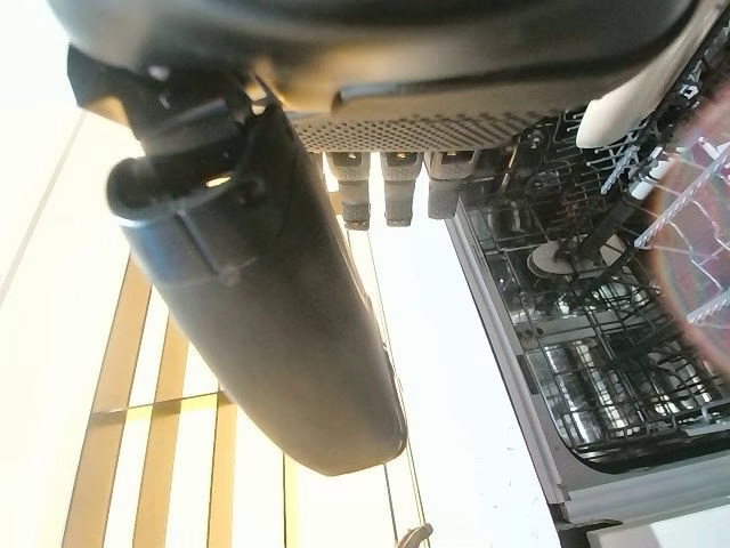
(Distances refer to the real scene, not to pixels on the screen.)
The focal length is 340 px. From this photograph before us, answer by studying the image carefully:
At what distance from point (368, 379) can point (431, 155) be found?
8.7 cm

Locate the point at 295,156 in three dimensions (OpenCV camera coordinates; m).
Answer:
(-0.011, -0.021, 0.057)

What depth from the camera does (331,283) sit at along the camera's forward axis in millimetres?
65

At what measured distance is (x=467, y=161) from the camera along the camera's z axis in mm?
124

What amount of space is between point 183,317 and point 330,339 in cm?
2.7

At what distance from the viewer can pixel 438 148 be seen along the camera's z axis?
8.9cm

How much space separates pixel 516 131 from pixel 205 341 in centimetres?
7.8

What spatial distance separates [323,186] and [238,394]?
0.149 feet

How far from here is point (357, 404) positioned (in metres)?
0.079

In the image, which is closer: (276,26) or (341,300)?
(276,26)

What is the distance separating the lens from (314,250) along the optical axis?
0.199 feet

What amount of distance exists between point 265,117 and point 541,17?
40 millimetres

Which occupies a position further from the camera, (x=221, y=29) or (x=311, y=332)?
(x=311, y=332)

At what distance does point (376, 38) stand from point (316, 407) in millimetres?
66

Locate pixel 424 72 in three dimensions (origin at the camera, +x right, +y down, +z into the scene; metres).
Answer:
(0.009, -0.031, 0.050)

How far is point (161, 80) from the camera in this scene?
47 millimetres

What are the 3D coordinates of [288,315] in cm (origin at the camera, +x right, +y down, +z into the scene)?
(-1.4, 0.5, 6.1)

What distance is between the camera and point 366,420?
0.082 metres

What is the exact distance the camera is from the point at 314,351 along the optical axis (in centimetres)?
6.6

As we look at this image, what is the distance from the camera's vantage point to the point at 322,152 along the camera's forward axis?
4.64 inches
